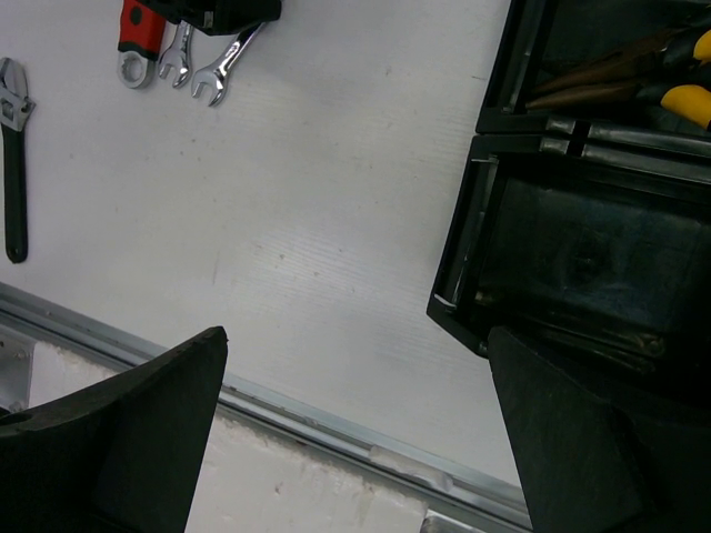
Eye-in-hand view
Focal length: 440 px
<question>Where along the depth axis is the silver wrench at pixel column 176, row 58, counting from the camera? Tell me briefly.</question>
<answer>35.2 centimeters from the camera.</answer>
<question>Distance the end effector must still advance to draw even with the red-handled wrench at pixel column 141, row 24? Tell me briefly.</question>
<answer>Approximately 29.4 centimeters.</answer>
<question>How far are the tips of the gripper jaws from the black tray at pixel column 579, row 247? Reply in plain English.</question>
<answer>Around 19.9 centimeters to the black tray at pixel column 579, row 247.</answer>
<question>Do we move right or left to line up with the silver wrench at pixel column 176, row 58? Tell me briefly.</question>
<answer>Going by the photo, left.</answer>
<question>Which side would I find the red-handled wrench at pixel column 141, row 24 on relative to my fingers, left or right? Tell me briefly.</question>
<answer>I'm going with left.</answer>
